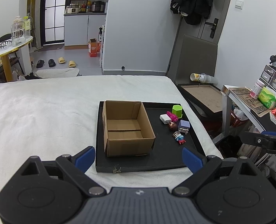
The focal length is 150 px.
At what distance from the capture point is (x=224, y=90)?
58.2 cm

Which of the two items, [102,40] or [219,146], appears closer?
[219,146]

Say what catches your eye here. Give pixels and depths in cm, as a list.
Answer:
- open cardboard box (128, 128): 59.6 cm
- green hexagonal container (177, 111): 67.1 cm
- black tray (161, 159): 51.3 cm
- white-covered bed (42, 115): 58.4 cm
- white charger block (165, 118): 65.6 cm
- lavender cube (184, 125): 61.1 cm

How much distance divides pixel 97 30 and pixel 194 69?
86.63 inches

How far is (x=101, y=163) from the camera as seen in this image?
0.461 metres

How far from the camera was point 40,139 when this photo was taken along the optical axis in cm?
48.3

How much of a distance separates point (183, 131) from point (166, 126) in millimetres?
81

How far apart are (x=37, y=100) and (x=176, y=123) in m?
0.738

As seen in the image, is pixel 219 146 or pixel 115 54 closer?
pixel 219 146

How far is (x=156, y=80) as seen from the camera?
982 mm

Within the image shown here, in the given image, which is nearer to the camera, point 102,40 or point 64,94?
point 64,94

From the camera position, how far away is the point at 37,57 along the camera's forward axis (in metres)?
2.128

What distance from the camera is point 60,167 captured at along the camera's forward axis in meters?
0.076

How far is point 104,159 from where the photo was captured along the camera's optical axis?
47.4cm

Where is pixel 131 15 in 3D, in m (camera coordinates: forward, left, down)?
(1.483, 0.079, -1.153)

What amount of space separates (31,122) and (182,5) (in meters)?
1.609

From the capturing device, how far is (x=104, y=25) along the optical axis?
1.645m

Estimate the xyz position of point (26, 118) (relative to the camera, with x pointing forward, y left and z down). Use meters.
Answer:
(0.548, 0.524, 0.032)
